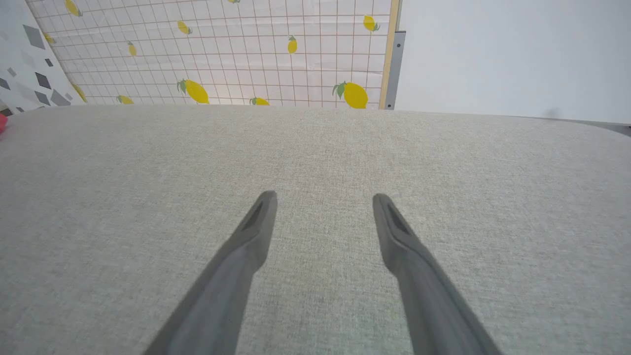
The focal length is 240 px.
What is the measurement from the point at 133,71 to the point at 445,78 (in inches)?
45.37

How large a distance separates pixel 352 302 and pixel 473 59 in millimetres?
969

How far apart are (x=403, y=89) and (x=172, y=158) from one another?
34.47 inches

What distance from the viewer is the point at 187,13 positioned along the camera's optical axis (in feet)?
2.440

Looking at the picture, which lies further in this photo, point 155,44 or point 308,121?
point 155,44

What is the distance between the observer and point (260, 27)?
0.737 meters

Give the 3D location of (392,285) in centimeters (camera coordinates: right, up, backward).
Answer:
(4.1, -6.0, -13.2)

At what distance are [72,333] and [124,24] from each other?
3.405ft

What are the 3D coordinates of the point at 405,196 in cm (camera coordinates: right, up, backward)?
(6.8, -1.6, -18.5)

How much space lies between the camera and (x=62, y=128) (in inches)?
12.39

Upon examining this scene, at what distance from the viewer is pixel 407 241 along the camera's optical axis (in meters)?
0.079

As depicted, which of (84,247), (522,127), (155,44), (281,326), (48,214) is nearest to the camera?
(281,326)

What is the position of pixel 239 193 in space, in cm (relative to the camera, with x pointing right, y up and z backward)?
(-6.0, -1.4, -19.3)

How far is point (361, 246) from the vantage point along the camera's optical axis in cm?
15.1

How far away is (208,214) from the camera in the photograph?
0.176 m

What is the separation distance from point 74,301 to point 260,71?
81.1 cm

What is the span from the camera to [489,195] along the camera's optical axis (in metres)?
0.184

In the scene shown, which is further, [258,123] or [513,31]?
[513,31]

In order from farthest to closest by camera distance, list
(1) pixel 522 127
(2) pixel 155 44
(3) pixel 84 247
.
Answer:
(2) pixel 155 44 > (1) pixel 522 127 > (3) pixel 84 247

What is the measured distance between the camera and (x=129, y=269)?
145 mm

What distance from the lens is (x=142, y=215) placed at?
178 millimetres

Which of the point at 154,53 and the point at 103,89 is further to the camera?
the point at 103,89
